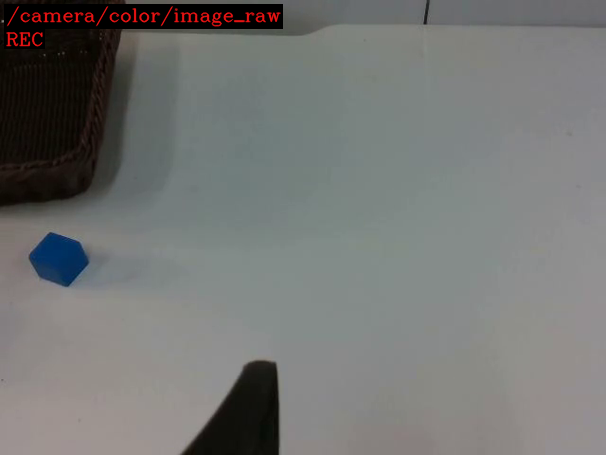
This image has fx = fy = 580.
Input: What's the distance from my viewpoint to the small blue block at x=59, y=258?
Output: 0.463 m
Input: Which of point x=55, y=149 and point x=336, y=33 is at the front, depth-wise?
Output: point x=55, y=149
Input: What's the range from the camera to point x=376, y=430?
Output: 0.394 m
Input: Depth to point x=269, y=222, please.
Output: 0.519 m
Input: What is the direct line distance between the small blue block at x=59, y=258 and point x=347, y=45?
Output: 0.422 m
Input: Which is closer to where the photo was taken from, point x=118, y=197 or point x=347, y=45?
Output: point x=118, y=197
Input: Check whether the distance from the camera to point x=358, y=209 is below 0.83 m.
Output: yes
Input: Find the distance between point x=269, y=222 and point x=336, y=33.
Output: 0.317 m
